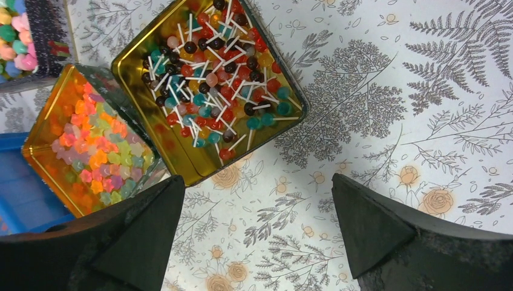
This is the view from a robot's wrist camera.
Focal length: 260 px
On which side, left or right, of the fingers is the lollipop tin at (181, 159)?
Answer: Left
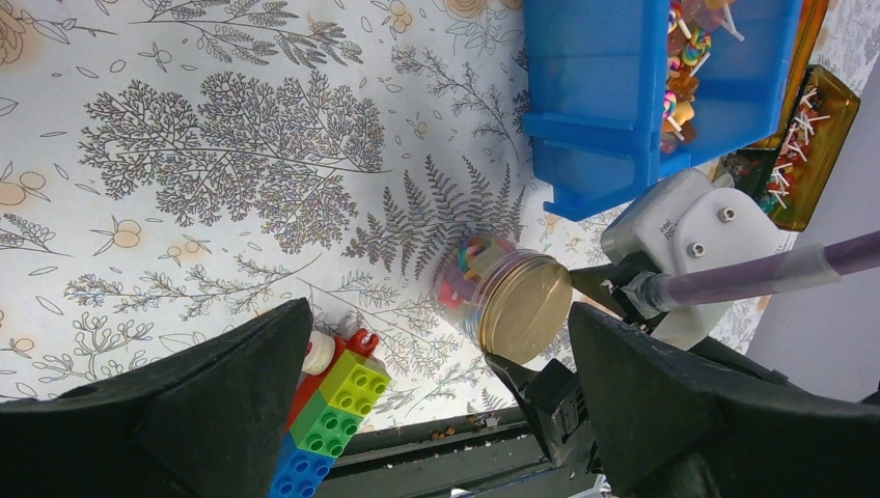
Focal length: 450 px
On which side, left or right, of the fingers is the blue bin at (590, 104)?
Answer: Right
